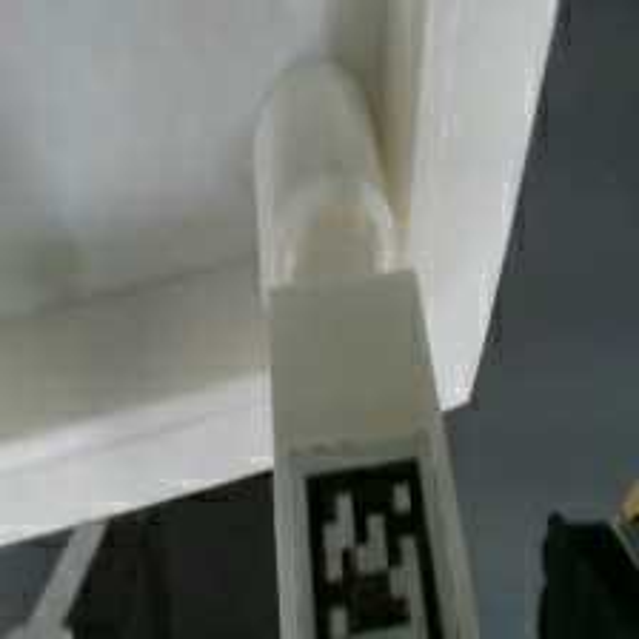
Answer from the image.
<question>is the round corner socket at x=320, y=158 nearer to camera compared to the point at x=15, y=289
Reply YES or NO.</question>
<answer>YES</answer>
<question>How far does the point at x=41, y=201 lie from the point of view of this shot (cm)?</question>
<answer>12.0 cm</answer>
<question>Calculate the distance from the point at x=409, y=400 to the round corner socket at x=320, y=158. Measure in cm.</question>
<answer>3.7 cm</answer>
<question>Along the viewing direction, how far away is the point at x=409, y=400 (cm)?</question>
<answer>8.6 cm</answer>
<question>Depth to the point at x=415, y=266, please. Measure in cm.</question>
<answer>11.5 cm</answer>
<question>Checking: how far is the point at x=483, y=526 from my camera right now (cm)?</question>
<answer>26.6 cm</answer>
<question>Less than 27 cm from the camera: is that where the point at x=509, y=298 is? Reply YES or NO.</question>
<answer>YES</answer>
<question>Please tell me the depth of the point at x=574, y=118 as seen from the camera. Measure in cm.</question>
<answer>14.3 cm</answer>
